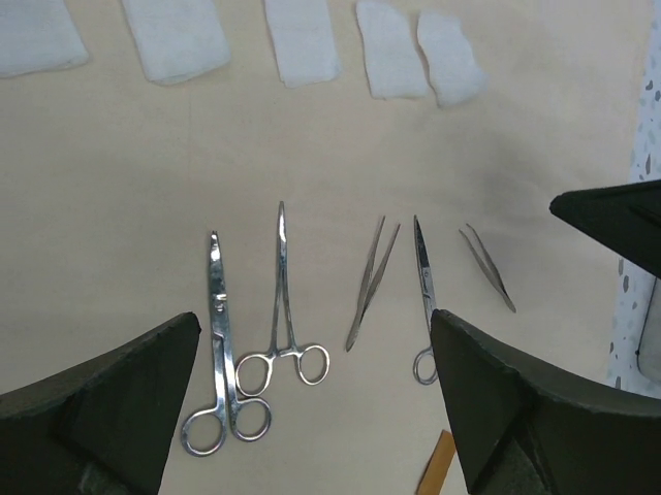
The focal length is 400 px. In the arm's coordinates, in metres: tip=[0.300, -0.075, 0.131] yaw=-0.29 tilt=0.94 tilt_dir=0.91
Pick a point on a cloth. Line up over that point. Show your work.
Cloth: at (39, 38)
Spot straight below the gripper: (238, 290)
Offset right in the image: about -0.103 m
Offset up in the image: about 0.132 m
Image right, in the arm's axes = (cos(yaw), sin(yaw)) = (cos(-0.29), sin(-0.29)) = (0.958, -0.286)
Image up, in the arm's axes = (-sin(yaw), cos(yaw)) = (0.286, 0.958)
Move = offset right * image right + offset up * image up = -0.103 * (0.958, -0.286) + 0.132 * (0.286, 0.958) = (-0.061, 0.156) m
Target = tip + move = (0.300, -0.075) + (-0.061, 0.156) = (0.239, 0.081) m
Distance to move = sqrt((-0.061)^2 + 0.156^2) = 0.168 m
Lined up before the move (within 0.02 m)? 0.168 >= 0.02, so no
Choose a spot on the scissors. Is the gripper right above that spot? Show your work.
Scissors: at (221, 332)
Spot straight below the gripper: (238, 290)
Offset right in the image: about -0.011 m
Offset up in the image: about -0.026 m
Image right, in the arm's axes = (cos(yaw), sin(yaw)) = (cos(-0.29), sin(-0.29)) = (0.958, -0.286)
Image up, in the arm's axes = (-sin(yaw), cos(yaw)) = (0.286, 0.958)
Move = offset right * image right + offset up * image up = -0.011 * (0.958, -0.286) + (-0.026) * (0.286, 0.958) = (-0.018, -0.022) m
Target = tip + move = (0.300, -0.075) + (-0.018, -0.022) = (0.282, -0.097) m
Distance to move = sqrt((-0.018)^2 + (-0.022)^2) = 0.028 m
Lined up (within 0.02 m)? 0.028 >= 0.02, so no
